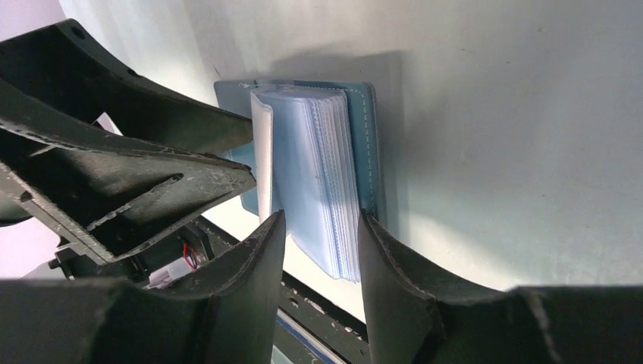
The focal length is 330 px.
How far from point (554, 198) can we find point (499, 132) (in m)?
0.027

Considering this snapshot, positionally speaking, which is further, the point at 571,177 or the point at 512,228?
the point at 512,228

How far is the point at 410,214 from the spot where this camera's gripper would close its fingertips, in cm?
4.2

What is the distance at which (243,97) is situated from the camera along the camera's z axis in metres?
0.209

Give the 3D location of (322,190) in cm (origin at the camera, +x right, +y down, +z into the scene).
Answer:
(-0.1, 0.4, 14.6)

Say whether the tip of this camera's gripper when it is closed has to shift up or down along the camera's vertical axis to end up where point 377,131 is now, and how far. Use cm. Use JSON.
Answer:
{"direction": "up", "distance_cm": 3.9}

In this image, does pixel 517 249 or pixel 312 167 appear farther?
pixel 312 167

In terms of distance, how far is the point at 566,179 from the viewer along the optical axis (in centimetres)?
10.0

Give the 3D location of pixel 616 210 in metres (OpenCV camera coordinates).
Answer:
(0.084, 0.008, 0.093)

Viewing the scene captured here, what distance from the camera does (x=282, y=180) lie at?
16.9 centimetres

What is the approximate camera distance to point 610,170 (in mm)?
91

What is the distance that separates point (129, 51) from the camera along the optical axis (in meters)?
0.367

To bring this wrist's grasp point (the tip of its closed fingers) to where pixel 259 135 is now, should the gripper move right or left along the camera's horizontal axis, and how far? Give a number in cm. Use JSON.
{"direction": "left", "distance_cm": 2.9}

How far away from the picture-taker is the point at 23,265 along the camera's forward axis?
613 millimetres

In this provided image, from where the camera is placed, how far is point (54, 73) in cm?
17.3

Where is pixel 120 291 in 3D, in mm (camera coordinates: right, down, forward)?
(-21, 11, 33)

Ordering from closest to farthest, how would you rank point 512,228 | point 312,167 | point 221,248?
point 512,228, point 312,167, point 221,248

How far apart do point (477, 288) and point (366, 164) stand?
0.081 m

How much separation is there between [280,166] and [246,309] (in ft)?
0.330

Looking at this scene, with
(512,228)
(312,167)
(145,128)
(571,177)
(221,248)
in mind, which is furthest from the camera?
(221,248)

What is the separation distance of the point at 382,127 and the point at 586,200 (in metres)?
0.077

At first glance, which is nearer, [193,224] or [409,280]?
[409,280]

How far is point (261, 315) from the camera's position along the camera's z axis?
8.6 centimetres

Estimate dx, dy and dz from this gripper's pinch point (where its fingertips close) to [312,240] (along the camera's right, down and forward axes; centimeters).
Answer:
(-0.4, 1.3, 1.7)

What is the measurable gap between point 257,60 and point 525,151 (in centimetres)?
15.1

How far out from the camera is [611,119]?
0.284ft

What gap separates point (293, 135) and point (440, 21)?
7.2 cm
